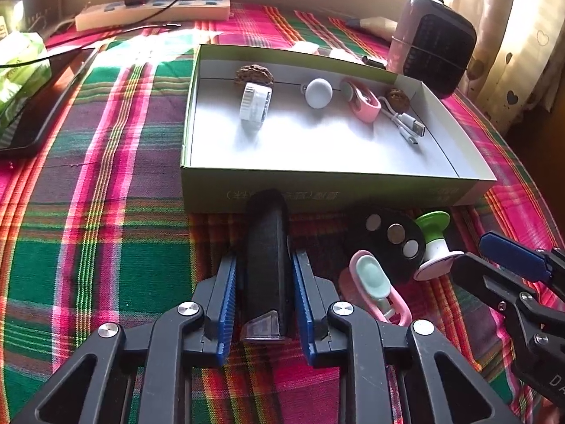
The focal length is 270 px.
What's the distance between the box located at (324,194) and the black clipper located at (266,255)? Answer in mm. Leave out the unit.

50

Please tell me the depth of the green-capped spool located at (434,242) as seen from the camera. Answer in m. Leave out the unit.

0.130

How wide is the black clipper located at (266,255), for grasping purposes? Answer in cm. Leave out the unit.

2.3

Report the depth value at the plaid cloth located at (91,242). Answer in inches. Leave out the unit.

4.7

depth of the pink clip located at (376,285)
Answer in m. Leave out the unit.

0.109

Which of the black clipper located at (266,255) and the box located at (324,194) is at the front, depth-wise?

black clipper

